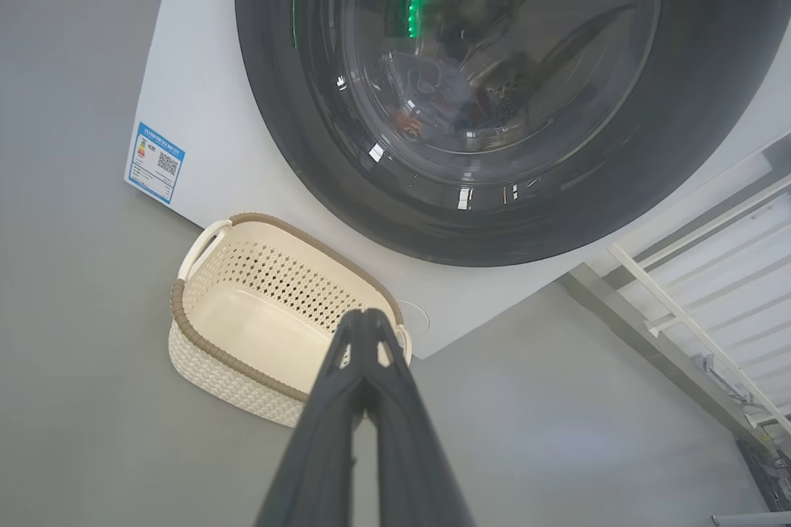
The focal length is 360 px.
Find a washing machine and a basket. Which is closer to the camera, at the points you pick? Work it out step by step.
Washing machine: pixel (320, 126), depth ≈ 38.9 cm
Basket: pixel (268, 288), depth ≈ 55.9 cm
Compare the depths: 38.9 < 55.9
Answer: washing machine
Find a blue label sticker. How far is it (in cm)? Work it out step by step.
Pixel: (157, 154)
Edge pixels: (132, 156), (179, 170)
Span in the image = √((179 - 132)² + (170 - 156)²) = 49 px
True span ≈ 6.8 cm
Depth = focal length · true span / span in the image = 360 · 6.8 / 49 = 50.0 cm
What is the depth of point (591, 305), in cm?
145.9
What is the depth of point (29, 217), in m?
0.427
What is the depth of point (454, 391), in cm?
69.2
